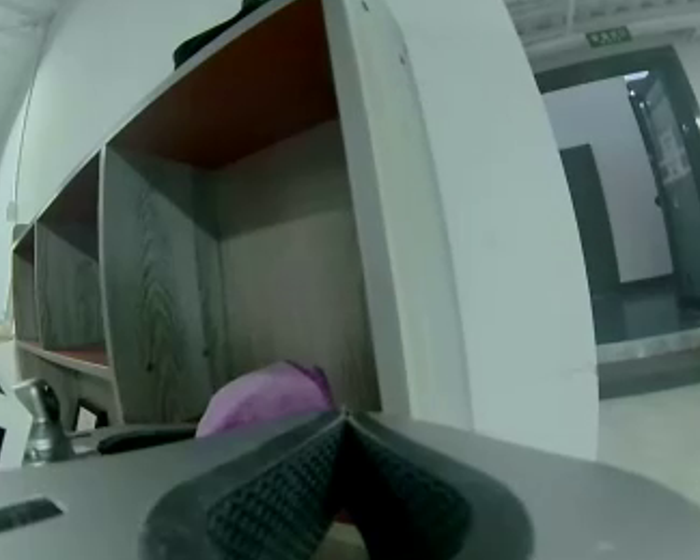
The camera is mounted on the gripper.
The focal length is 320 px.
**Question:** Of the surface at 225,457 and the cloth at pixel 268,399, which is a longer way from the camera?
**Answer:** The cloth at pixel 268,399 is more distant.

**Question:** Say which is more distant from the camera: the surface at 272,220 or the surface at 627,222.
**Answer:** The surface at 627,222 is farther.

**Question:** Tell me which of the surface at 546,393 and the surface at 324,367 sits nearer to the lens.
**Answer:** The surface at 546,393 is the nearer one.

**Question:** Find the depth of the surface at 567,464. Report lengths in centimetres.
**Answer:** That's 6.6cm.

**Question:** From where this photo was taken, how far away is the surface at 253,276, in centimetres?
**Answer:** I'd say 33.4cm.

